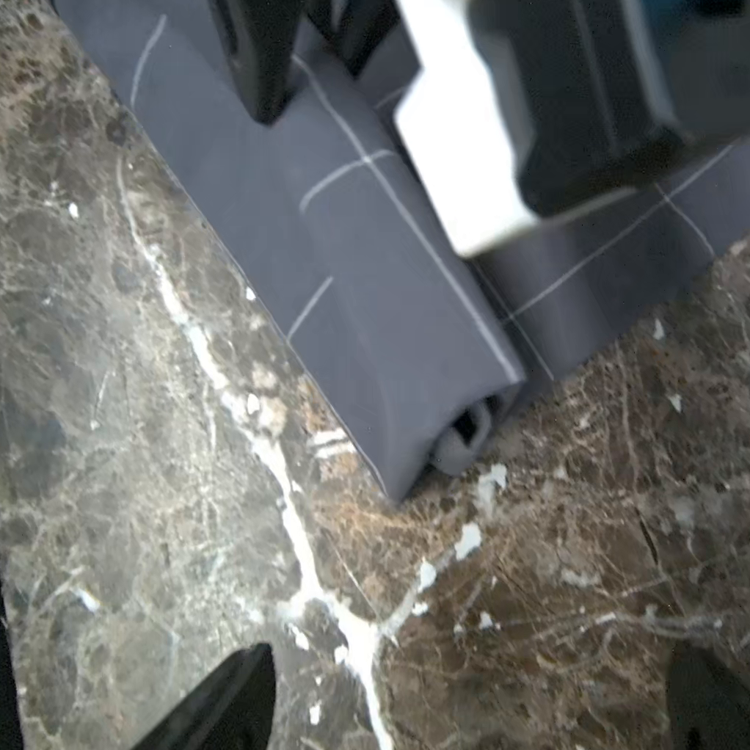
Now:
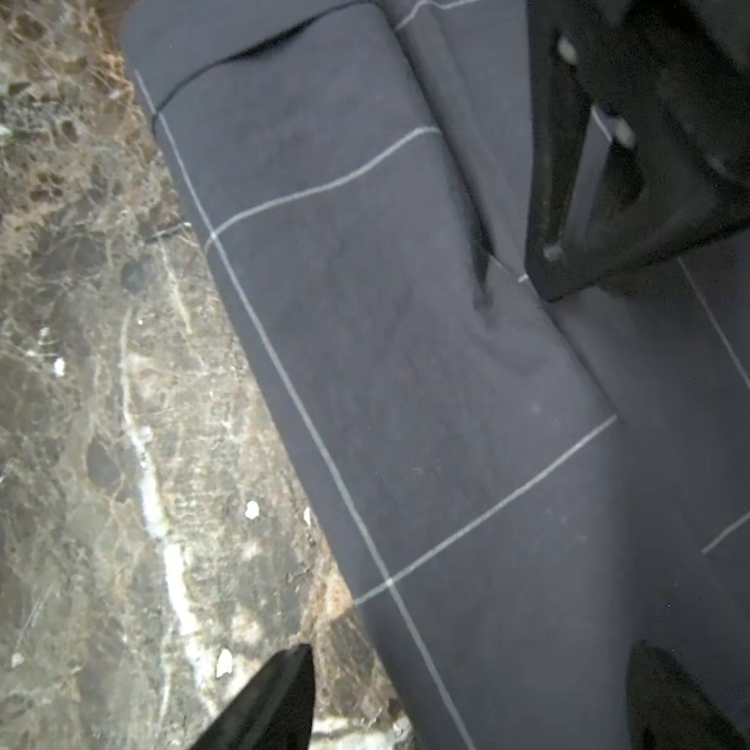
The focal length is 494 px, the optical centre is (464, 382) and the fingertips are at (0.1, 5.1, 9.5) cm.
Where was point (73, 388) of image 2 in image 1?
[88, 224]
